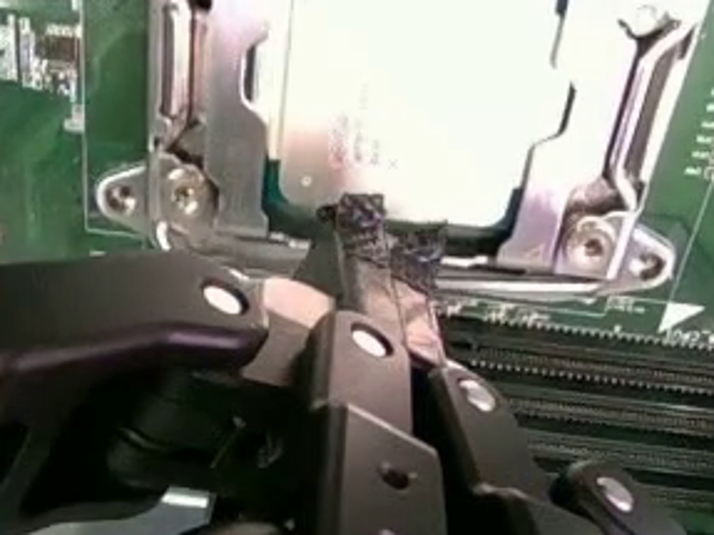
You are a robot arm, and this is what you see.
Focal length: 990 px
### the depth at the spot at pixel <396, 257>? Round it. Spell it out.
fifteen centimetres

### Which one is closer to the lens, the spot at pixel <585, 319> or the spot at pixel <43, 297>, in this image?
the spot at pixel <43, 297>

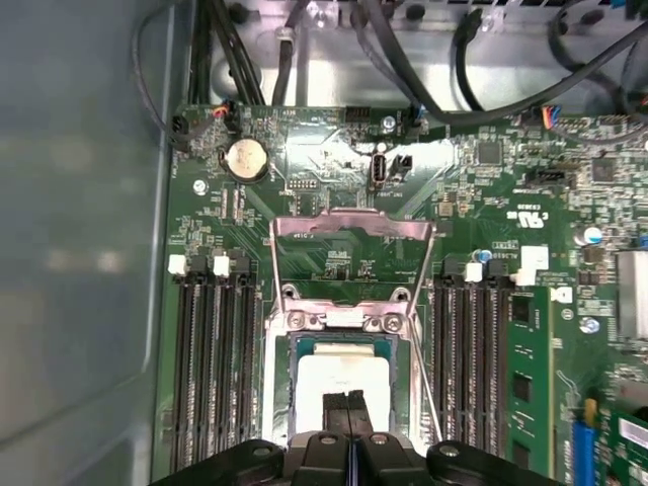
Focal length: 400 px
### the depth at the spot at pixel <273, 233>? Round it. Spell it out.
twenty centimetres

### Which one is closer to the lens, the spot at pixel <567, 169> or the spot at pixel <73, 200>, in this image?
the spot at pixel <73, 200>

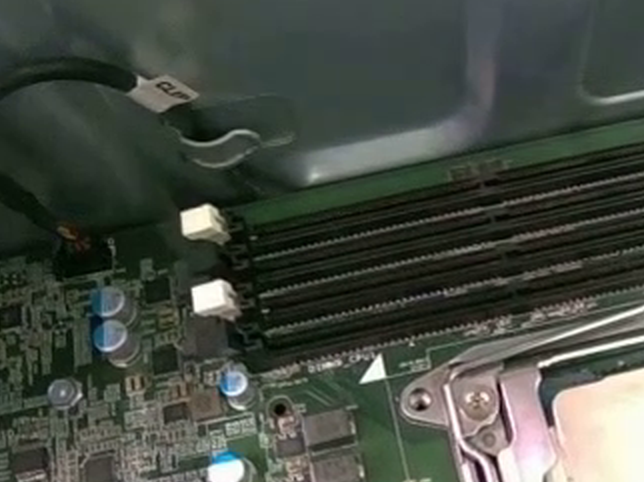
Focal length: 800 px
### the depth at the spot at pixel <195, 247>? Round it. Spell it out.
nineteen centimetres

### Which one is closer to the lens, the spot at pixel <121, 73> or the spot at pixel <77, 353>, in this image?
the spot at pixel <121, 73>

